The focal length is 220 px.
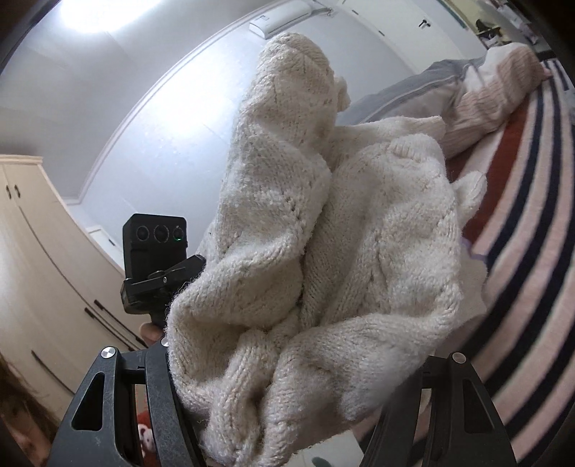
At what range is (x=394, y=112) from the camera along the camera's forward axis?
351 millimetres

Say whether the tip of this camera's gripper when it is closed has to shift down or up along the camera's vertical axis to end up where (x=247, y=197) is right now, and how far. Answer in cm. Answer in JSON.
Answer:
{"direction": "up", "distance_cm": 5.1}

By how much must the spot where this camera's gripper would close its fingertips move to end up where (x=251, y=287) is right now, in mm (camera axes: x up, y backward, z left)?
(24, 67, 10)

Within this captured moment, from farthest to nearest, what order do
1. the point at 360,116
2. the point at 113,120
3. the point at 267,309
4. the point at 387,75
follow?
the point at 387,75 → the point at 113,120 → the point at 360,116 → the point at 267,309

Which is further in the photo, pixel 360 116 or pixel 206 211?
pixel 206 211

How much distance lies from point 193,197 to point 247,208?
86.05 inches

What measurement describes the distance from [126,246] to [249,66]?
100.60 inches

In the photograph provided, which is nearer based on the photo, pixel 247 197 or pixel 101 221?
pixel 247 197

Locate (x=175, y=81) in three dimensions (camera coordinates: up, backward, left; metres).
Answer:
(1.781, -1.721, 1.185)

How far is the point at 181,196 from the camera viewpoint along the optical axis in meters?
1.996

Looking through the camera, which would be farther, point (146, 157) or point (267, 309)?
point (146, 157)

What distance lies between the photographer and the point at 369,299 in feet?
0.224

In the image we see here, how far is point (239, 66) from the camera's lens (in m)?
1.828

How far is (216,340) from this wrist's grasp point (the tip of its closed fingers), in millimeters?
67

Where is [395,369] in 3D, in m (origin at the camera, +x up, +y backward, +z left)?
(-0.039, -0.054, -0.035)

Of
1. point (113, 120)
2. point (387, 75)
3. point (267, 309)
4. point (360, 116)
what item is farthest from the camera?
point (387, 75)

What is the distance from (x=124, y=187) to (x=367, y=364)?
2.566 meters

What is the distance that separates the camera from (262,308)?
6.5cm

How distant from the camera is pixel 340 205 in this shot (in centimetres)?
7.2

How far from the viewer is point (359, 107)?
0.402 meters

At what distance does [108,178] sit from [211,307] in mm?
2680

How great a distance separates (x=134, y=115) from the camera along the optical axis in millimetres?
1717

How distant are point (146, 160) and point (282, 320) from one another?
243.1cm

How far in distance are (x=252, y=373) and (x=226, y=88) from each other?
8.317 ft

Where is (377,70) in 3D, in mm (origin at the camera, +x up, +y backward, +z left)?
(2221, -2007, -1214)

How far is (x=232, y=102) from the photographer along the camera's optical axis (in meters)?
1.910

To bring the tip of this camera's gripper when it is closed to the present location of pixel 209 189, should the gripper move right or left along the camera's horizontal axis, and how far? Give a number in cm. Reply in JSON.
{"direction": "left", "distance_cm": 72.4}
